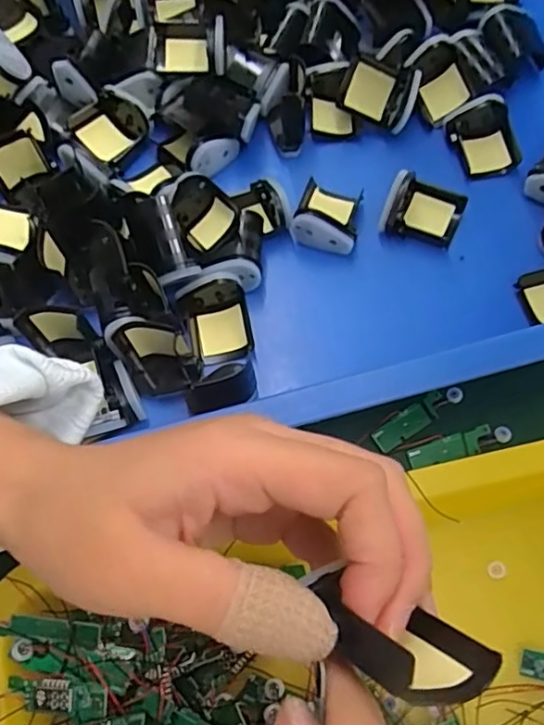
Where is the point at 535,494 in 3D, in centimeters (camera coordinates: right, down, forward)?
(12.3, 6.2, 26.7)

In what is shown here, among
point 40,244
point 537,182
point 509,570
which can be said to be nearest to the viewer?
point 509,570

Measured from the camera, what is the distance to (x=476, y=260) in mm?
337

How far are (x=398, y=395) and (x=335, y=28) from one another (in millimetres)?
271

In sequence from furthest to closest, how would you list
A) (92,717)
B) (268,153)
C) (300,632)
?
(268,153)
(92,717)
(300,632)

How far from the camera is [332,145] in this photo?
379 millimetres

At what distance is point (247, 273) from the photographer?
1.055ft

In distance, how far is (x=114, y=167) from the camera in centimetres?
36.5

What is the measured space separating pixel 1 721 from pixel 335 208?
0.986 ft

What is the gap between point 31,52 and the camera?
39.2 cm

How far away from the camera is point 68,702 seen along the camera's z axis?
22.0 centimetres

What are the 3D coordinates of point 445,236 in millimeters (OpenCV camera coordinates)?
(99, -71, 339)

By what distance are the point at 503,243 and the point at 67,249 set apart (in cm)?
24.3

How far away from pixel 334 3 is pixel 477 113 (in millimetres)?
117

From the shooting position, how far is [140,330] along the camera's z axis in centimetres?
28.7

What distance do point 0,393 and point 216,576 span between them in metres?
0.119

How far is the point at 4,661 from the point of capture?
0.754 ft

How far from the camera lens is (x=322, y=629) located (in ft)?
0.433

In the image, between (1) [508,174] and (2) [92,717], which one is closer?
(2) [92,717]

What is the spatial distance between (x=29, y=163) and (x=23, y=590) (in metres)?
0.238

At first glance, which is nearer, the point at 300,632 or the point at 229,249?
the point at 300,632

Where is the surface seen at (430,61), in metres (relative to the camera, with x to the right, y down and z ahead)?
(0.097, -0.181, 0.372)

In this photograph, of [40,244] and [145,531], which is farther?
[40,244]
